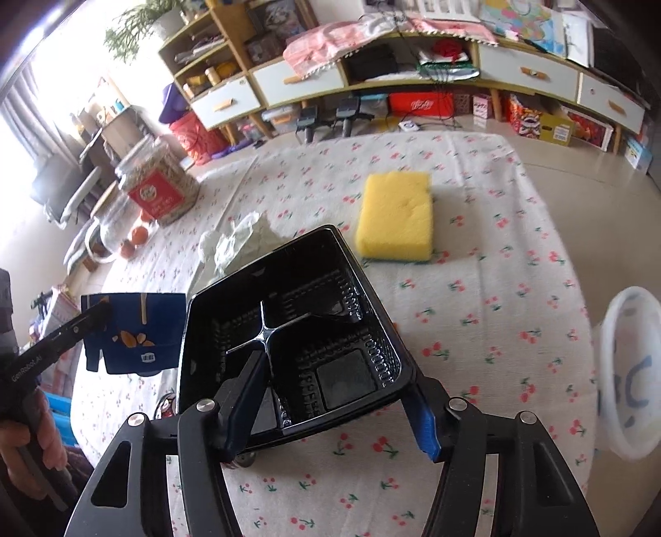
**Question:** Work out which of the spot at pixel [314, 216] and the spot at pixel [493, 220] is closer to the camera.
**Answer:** the spot at pixel [493, 220]

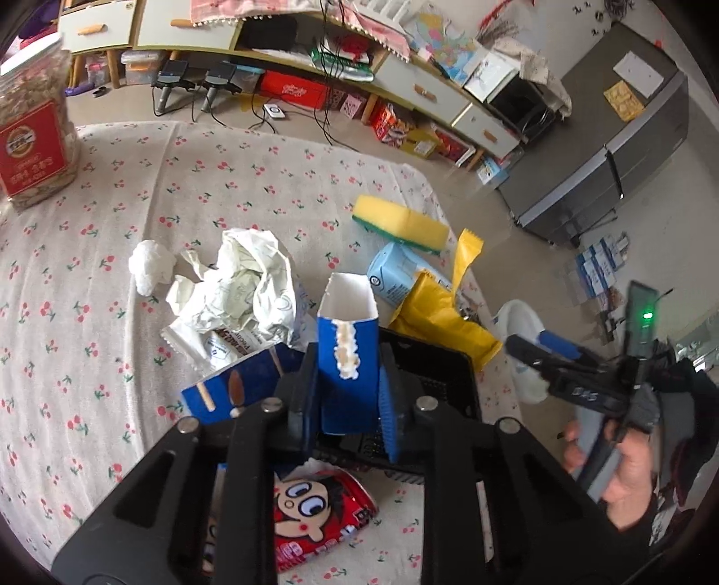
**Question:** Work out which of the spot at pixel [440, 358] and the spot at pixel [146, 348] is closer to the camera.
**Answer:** the spot at pixel [146, 348]

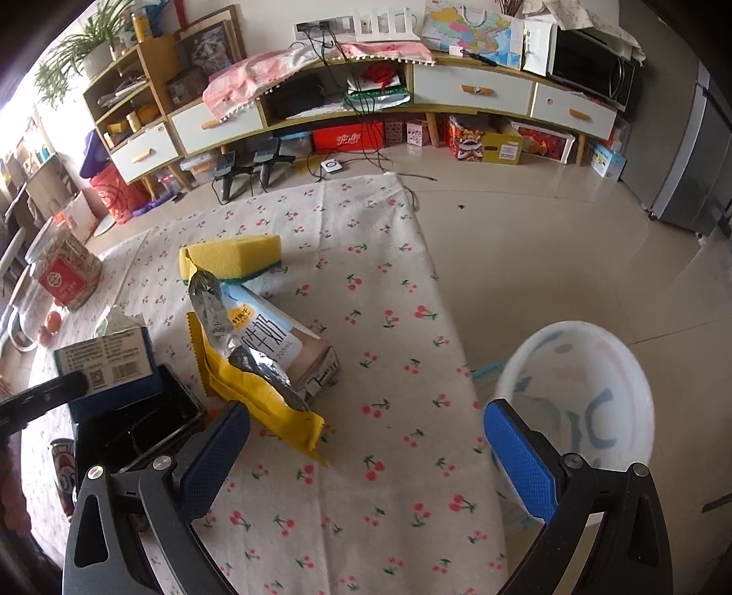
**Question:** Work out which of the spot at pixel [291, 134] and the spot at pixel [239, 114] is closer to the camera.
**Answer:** the spot at pixel [239, 114]

